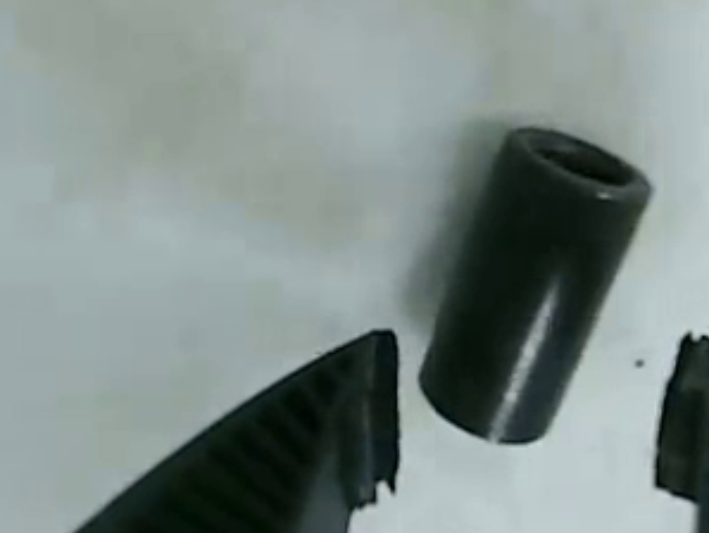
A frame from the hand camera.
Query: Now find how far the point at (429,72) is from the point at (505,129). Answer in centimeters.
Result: Close to 1.3 cm.
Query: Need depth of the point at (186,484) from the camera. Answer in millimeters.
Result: I'd say 103 mm.
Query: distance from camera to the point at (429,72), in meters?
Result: I'd estimate 0.141 m.
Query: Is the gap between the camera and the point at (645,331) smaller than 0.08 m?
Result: Nope.
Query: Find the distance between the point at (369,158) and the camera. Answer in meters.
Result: It's 0.147 m away.
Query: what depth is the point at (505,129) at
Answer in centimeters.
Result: The depth is 14.3 cm.
